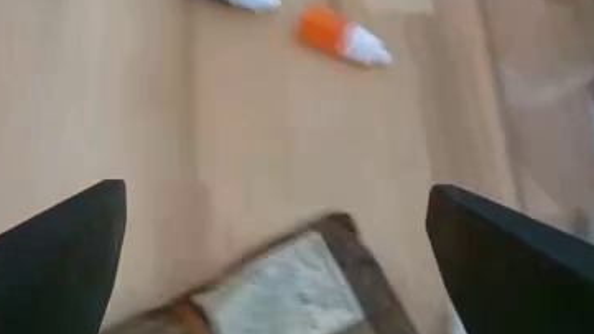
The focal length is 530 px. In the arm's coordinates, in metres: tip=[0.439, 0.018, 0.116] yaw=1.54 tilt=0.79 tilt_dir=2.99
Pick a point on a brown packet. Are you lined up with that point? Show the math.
Brown packet: at (283, 305)
Spot straight below the gripper: (225, 279)
Error right in the picture ~ 0.025 m
Error up in the picture ~ -0.010 m
Picture right, in the arm's axes = (cos(yaw), sin(yaw)) = (cos(1.54), sin(1.54)) = (0.031, 1.000)
Picture up, in the arm's axes = (-sin(yaw), cos(yaw)) = (-1.000, 0.031)
Move = error right * picture right + error up * picture up = 0.025 * (0.031, 1.000) + (-0.010) * (-1.000, 0.031) = (0.011, 0.025) m
Goal = tip + move = (0.439, 0.018) + (0.011, 0.025) = (0.450, 0.043) m
Length of the move = sqrt(0.011**2 + 0.025**2) = 0.027 m
Lined up (within 0.02 m)? 0.027 >= 0.02, so no
